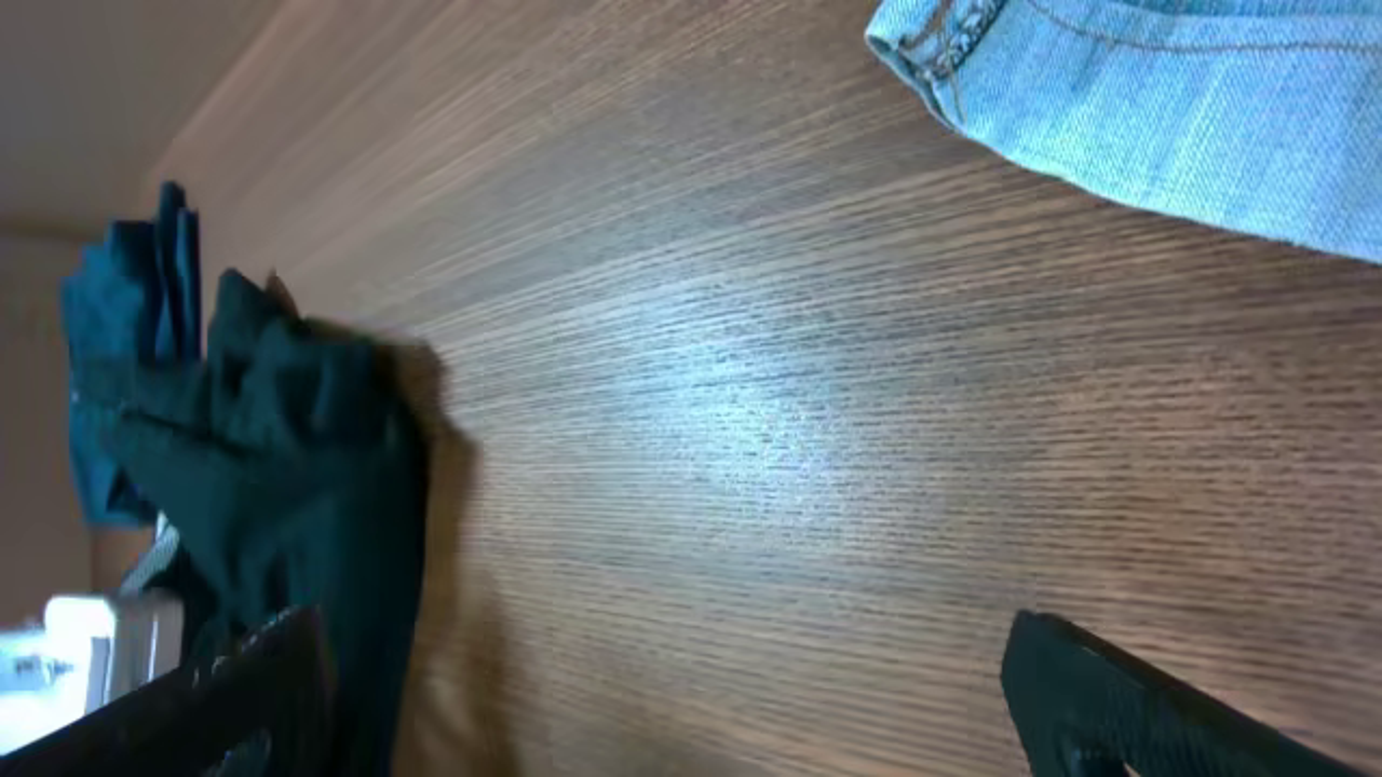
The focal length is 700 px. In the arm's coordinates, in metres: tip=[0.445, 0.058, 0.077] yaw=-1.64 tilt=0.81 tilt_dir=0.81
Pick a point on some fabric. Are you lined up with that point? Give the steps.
Fabric: at (1193, 104)
Where the gripper would land if it went straight down: (920, 551)
Gap right in the picture ≈ 0.054 m
Gap up in the picture ≈ 0.086 m
Picture right, in the arm's axes = (cos(yaw), sin(yaw)) = (cos(-1.64), sin(-1.64)) = (-0.069, -0.998)
Picture up, in the arm's axes = (-sin(yaw), cos(yaw)) = (0.998, -0.069)
Move = gap right · picture right + gap up · picture up = 0.054 · (-0.069, -0.998) + 0.086 · (0.998, -0.069) = (0.082, -0.060) m
New position = tip + move = (0.445, 0.058) + (0.082, -0.060) = (0.527, -0.002) m
Length of the move = √(0.082² + (-0.060)²) = 0.102 m
Lined up (within 0.02 m)? 0.102 ≥ 0.02, so no
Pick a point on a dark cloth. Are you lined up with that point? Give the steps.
Dark cloth: at (318, 473)
Where the gripper would land if it went straight down: (920, 551)
Gap right in the picture ≈ -0.250 m
Gap up in the picture ≈ 0.007 m
Picture right, in the arm's axes = (cos(yaw), sin(yaw)) = (cos(-1.64), sin(-1.64)) = (-0.069, -0.998)
Picture up, in the arm's axes = (-sin(yaw), cos(yaw)) = (0.998, -0.069)
Move = gap right · picture right + gap up · picture up = -0.250 · (-0.069, -0.998) + 0.007 · (0.998, -0.069) = (0.024, 0.249) m
New position = tip + move = (0.445, 0.058) + (0.024, 0.249) = (0.469, 0.307) m
Length of the move = √(0.024² + 0.249²) = 0.250 m
Lined up (within 0.02 m)? 0.250 ≥ 0.02, so no
